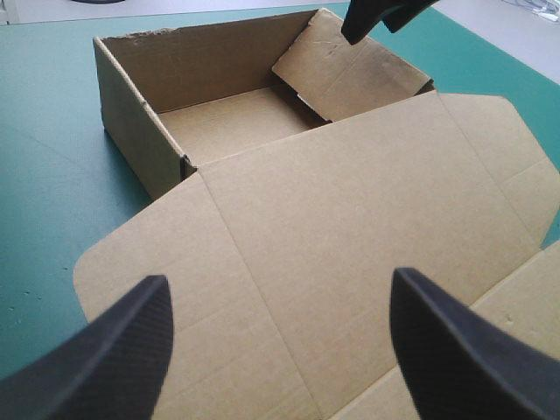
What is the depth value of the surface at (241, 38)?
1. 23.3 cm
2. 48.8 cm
2. 48.8 cm
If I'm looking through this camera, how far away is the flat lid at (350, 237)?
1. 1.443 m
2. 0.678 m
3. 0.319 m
3. 0.319 m
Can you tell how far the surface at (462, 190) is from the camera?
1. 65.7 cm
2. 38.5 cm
2. 38.5 cm
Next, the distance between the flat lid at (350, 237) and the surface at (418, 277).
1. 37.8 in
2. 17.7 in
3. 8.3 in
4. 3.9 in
3. 8.3 in
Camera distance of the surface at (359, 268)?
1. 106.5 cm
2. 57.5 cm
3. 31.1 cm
3. 31.1 cm
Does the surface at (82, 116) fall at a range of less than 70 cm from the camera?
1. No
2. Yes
2. Yes
